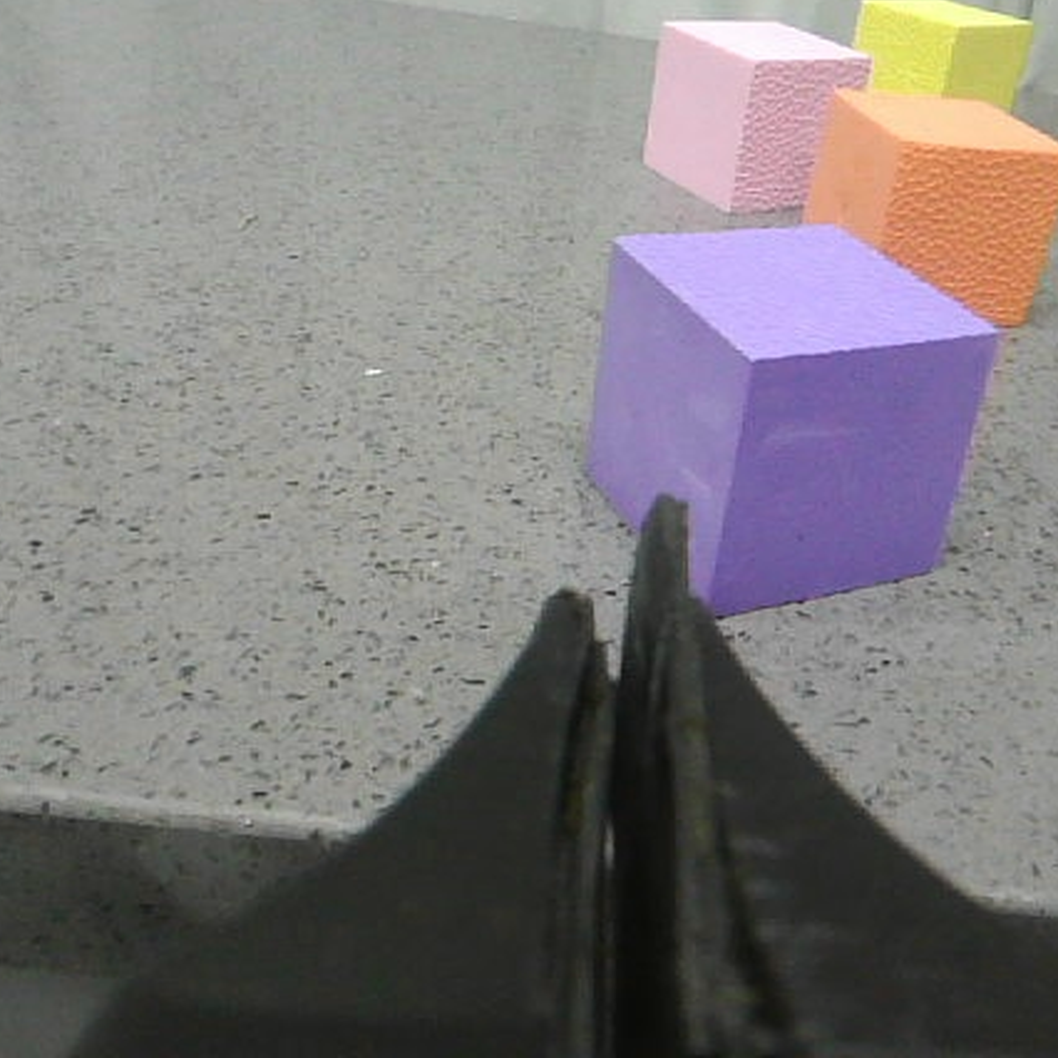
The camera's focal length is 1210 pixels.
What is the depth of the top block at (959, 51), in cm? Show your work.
True span ≈ 8.5 cm
Endpoints: (855, 35), (1024, 61)
Span in pixels = √((1024 - 855)² + (61 - 35)²) = 171 px
Distance from the camera = focal length × true span / span in pixels = 1210 × 8.5 / 171 = 60.1 cm
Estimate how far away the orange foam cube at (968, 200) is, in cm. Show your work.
True span ≈ 8.2 cm
Endpoints: (828, 124), (1049, 244)
Span in pixels = √((1049 - 828)² + (244 - 124)²) = 251 px
Distance from the camera = focal length × true span / span in pixels = 1210 × 8.2 / 251 = 39.5 cm
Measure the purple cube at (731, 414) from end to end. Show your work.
True span ≈ 8.2 cm
Endpoints: (594, 398), (967, 444)
Span in pixels = √((967 - 594)² + (444 - 398)²) = 376 px
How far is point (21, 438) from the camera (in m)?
0.270
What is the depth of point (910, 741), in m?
0.221
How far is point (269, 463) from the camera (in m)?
0.274
